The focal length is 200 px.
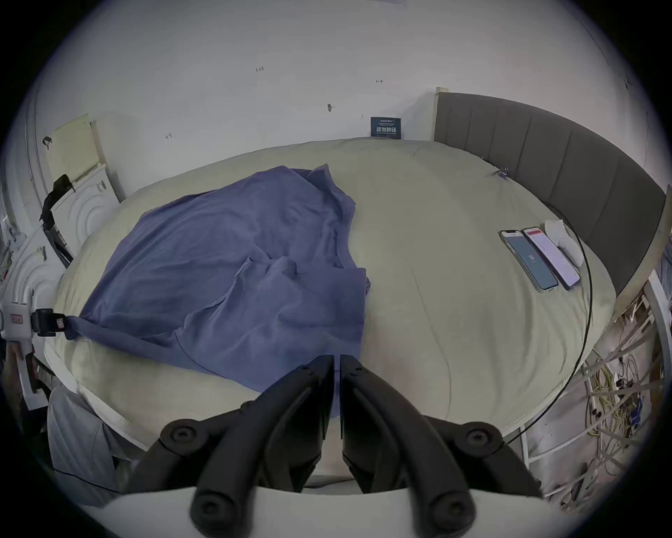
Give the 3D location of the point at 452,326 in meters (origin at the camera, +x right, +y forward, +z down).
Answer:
(0.127, 0.188, 0.063)

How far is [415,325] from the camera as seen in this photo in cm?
19.5

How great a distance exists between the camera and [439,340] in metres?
0.18

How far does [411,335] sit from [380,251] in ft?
0.41

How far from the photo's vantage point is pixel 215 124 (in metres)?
0.78

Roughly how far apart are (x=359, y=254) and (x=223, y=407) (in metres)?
0.24

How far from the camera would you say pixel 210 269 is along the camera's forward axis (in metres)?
0.26

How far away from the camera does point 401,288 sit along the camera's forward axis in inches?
9.00

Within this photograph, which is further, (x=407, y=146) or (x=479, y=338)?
(x=407, y=146)

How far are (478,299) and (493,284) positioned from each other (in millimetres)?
42

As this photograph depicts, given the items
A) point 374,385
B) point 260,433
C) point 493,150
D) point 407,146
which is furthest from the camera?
point 407,146

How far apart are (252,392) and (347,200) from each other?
12.12 inches

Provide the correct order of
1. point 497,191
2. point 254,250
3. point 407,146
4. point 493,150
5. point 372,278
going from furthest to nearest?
point 407,146, point 493,150, point 497,191, point 254,250, point 372,278

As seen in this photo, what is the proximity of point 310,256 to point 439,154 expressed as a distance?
0.67m

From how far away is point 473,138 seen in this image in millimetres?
567

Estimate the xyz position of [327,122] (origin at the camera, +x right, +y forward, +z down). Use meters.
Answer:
(-0.048, 0.879, -0.776)

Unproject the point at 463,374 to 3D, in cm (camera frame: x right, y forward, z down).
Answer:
(12.4, 15.1, 10.3)

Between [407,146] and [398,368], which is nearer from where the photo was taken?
[398,368]

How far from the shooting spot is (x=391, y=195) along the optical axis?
1.235ft

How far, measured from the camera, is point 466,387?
0.465 feet

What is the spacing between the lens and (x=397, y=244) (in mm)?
279

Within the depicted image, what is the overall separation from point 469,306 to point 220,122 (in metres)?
1.28

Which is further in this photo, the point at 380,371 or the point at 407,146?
the point at 407,146
